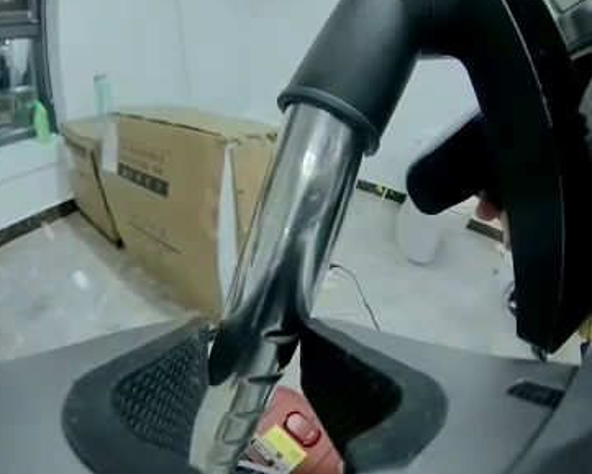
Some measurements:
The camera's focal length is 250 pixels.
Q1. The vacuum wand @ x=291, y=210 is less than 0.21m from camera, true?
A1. Yes.

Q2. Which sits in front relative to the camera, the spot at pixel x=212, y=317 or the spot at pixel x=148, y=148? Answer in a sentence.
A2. Looking at the spot at pixel x=212, y=317 and the spot at pixel x=148, y=148, what sits nearer the lens is the spot at pixel x=148, y=148.

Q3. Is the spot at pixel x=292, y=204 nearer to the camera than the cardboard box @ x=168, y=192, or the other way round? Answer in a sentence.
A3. Depth-wise, of the cardboard box @ x=168, y=192 and the spot at pixel x=292, y=204, the nearer is the spot at pixel x=292, y=204.

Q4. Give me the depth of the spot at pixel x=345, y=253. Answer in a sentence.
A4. The z-distance from the camera to the spot at pixel x=345, y=253 is 1.334m.

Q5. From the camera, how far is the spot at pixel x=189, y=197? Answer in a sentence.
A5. The spot at pixel x=189, y=197 appears at a camera distance of 0.556m.

